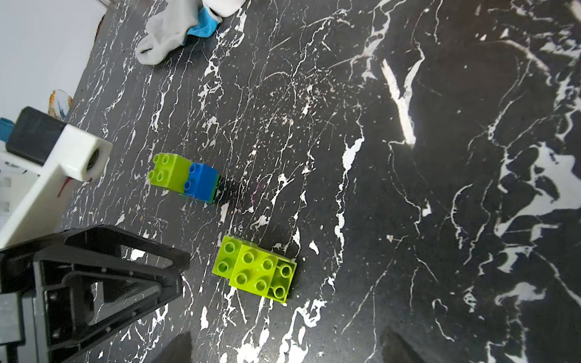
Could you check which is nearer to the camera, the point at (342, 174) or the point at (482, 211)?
the point at (482, 211)
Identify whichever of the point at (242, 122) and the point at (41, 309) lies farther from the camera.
the point at (242, 122)
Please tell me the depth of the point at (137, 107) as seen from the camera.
roughly 45.3 cm
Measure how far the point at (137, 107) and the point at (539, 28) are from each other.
roughly 50.8 cm
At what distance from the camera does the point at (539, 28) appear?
roughly 18.1 cm
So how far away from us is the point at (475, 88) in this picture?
roughly 18.9 cm
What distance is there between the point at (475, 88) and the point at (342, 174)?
roughly 10.8 cm
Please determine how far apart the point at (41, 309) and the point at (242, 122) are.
roughly 22.6 cm
